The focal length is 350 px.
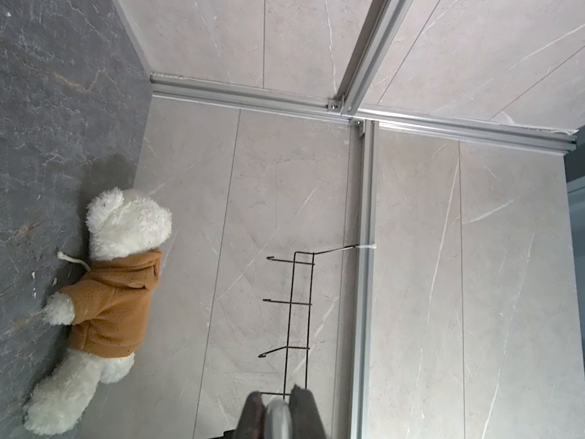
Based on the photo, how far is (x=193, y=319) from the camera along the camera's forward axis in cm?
69.1

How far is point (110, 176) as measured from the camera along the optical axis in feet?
1.867

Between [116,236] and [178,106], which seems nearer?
[116,236]

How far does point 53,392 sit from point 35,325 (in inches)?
3.28

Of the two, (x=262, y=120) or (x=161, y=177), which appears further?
(x=262, y=120)

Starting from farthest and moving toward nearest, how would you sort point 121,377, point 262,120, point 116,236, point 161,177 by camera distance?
point 262,120 > point 161,177 > point 121,377 > point 116,236

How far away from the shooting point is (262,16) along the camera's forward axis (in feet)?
1.875

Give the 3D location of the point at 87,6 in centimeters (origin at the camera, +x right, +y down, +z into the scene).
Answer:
(-26.7, -25.9, 44.7)

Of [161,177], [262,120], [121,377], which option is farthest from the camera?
[262,120]

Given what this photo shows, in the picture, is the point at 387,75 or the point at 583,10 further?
the point at 387,75

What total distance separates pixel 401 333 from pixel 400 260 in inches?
5.38

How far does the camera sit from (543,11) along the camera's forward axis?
20.20 inches

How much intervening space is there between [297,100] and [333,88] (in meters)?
0.085

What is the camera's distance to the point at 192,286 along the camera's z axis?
0.704m

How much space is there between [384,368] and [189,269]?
0.424m

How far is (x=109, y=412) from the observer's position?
64.1cm

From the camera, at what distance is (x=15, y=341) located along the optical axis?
0.388m

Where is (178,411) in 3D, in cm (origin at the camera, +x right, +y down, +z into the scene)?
(-21.3, 33.1, 65.5)

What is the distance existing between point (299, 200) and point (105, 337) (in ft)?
1.421

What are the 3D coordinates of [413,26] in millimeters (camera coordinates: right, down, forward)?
(188, -284, 559)

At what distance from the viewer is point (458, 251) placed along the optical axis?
763 mm

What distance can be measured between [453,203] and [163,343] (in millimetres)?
657

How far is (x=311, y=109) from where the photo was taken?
78.2 centimetres
